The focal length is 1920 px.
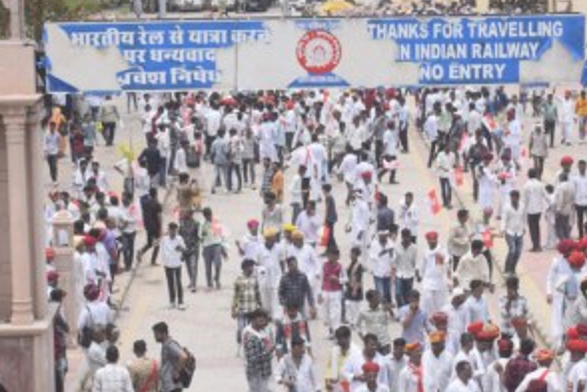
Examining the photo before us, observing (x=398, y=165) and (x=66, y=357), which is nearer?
(x=66, y=357)

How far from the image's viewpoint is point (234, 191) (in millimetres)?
33665

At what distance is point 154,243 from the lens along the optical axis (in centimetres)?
2777

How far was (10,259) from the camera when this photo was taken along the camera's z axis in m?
18.0

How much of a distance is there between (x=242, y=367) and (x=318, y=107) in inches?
652

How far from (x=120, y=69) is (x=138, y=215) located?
11.0 metres

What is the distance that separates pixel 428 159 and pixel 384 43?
18.6 m

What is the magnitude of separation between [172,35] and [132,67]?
0.50 m

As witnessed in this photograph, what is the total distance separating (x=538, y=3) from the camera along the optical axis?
65141mm

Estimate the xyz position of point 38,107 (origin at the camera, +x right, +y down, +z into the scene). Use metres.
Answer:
(-2.37, -0.83, 18.02)

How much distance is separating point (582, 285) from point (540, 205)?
7348mm

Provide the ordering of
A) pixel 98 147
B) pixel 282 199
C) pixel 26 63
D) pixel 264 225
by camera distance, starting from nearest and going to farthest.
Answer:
pixel 26 63 < pixel 264 225 < pixel 282 199 < pixel 98 147

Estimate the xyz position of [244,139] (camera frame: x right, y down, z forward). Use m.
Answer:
(-0.85, -0.99, 33.60)

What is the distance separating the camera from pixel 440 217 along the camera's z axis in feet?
101

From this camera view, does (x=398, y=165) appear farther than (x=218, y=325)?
Yes

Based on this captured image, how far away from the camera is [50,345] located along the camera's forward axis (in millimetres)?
18270

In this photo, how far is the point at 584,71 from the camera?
727 inches

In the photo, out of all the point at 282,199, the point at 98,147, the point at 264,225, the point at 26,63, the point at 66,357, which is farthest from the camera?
the point at 98,147

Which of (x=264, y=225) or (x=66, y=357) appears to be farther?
(x=264, y=225)

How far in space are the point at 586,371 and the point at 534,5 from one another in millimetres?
48633

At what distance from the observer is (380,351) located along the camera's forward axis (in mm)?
17551

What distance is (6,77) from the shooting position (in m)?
17.8

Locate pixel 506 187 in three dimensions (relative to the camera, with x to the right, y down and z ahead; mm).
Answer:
(3196, -135, 28802)
